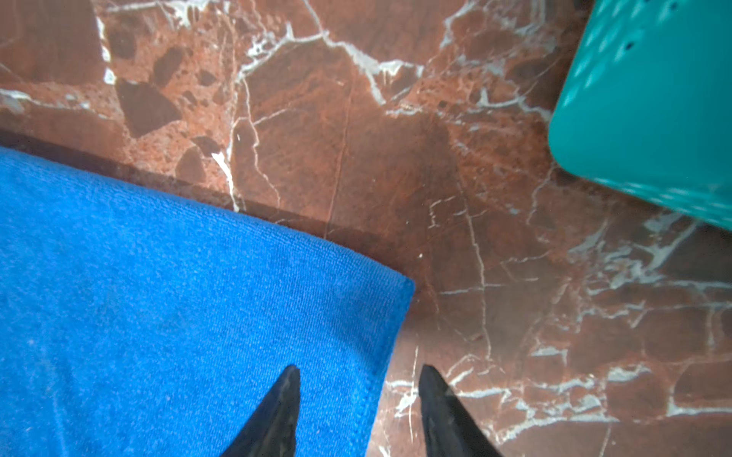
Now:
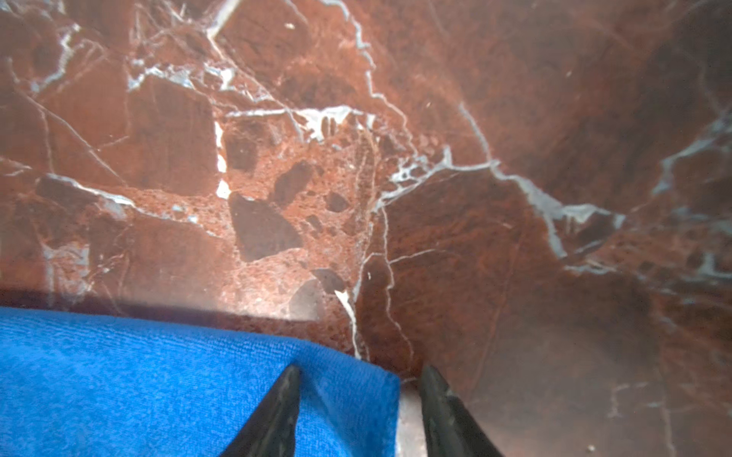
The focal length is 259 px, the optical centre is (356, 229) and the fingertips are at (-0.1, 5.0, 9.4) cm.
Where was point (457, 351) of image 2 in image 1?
[313, 191]
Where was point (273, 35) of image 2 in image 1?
out of view
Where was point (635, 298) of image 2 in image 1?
[437, 130]
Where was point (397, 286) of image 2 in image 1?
[261, 144]
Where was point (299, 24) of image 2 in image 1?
out of view
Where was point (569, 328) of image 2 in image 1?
[393, 161]
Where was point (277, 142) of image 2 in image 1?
[152, 30]
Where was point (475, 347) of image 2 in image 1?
[326, 186]
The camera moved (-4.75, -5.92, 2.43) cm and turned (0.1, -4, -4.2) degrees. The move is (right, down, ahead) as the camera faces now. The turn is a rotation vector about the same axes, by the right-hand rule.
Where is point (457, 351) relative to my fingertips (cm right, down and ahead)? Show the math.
Match in image 1: (313, 191)
Lens distortion: small
Without the rotation = (313, 191) rotated by (-0.1, 4, 4.2) degrees = (334, 189)
Disparity in y = 189 - 351 = -162 px
Pixels from centre = 189 - 229 = -40 px
Depth = (focal length * move down - pixels from centre * move ahead) / disparity = (259 * (-5.92) - (-40) * 2.43) / (-162) = (-1533.28 - (-97.2)) / (-162) = -1436.08 / (-162) = 8.9 cm
Right of the camera ≈ 3.4 cm
Down from the camera ≈ 3.9 cm
From the fingertips = (right, down, depth) - fingertips = (3.4, 3.9, 8.9) - (-0.1, 5.0, 9.4) = (3.5, -1.1, -0.5) cm
If I closed now, would that point be between the fingertips? maybe
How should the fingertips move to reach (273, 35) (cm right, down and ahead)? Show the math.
Match in image 1: out of view, so can't triangulate
Depth ≈ 9.6 cm
Right of the camera ≈ -3.1 cm
Down from the camera ≈ -6.8 cm
From the fingertips = (right, down, depth) - fingertips = (-3.1, -6.8, 9.6) - (-0.1, 5.0, 9.4) = (-3.0, -11.8, 0.2) cm
If I closed now, would that point be between the fingertips? no
